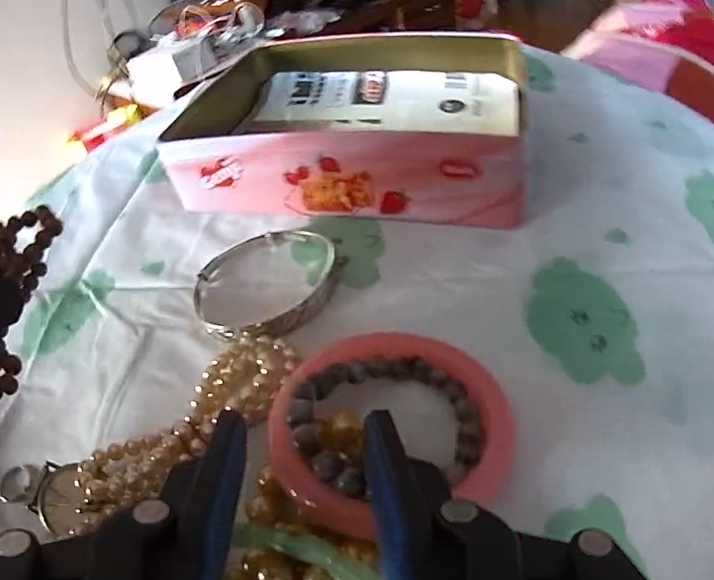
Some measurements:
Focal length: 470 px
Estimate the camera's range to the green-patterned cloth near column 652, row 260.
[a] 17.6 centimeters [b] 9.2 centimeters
a
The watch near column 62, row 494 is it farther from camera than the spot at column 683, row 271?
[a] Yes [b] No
b
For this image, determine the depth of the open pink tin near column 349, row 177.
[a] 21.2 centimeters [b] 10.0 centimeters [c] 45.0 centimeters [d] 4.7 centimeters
a
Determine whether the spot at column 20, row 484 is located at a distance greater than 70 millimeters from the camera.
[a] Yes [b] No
a
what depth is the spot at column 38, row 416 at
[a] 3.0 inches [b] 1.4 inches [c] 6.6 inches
c
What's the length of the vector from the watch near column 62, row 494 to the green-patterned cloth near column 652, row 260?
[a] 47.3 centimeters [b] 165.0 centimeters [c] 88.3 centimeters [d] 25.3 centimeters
d
